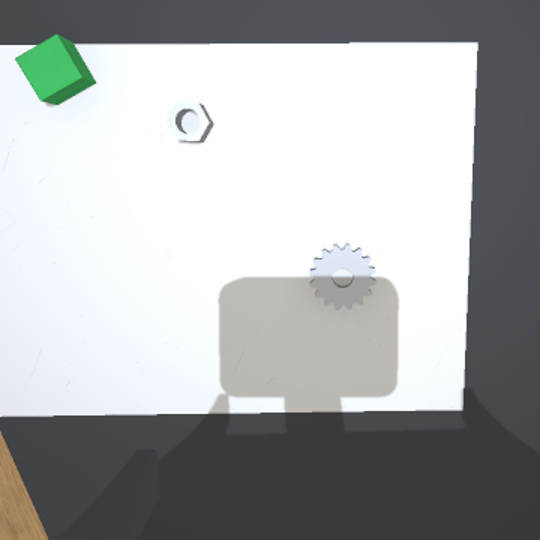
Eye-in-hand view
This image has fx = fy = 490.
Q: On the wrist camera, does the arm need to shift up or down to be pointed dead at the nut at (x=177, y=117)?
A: Up
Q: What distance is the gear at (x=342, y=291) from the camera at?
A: 365 mm
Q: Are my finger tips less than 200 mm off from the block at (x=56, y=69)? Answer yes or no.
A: No
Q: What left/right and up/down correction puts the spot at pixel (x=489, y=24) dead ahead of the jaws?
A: Right: 103 mm, up: 174 mm
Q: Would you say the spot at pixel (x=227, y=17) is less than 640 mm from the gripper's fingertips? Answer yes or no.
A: Yes
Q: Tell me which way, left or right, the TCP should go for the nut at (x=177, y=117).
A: Left
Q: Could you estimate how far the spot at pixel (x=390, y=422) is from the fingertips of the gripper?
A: 284 mm
